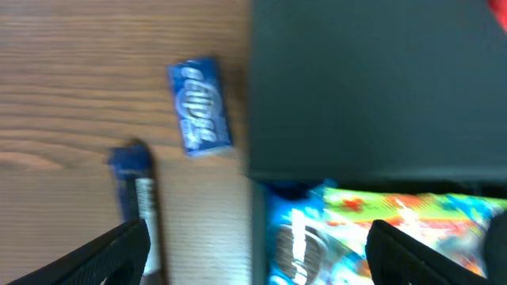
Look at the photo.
What is the real-world size of the small blue packet seen at (201, 111) at its longest? Measure in cm. No need to be exact. Digits only.
8
will need to grip the small blue packet seen at (201, 111), how wide is it
Measure in cm. No need to be exact. Digits only.
4
What's the distance from my viewpoint to the small blue packet seen at (201, 111)? Measure in cm. No need to be exact. Digits only.
20
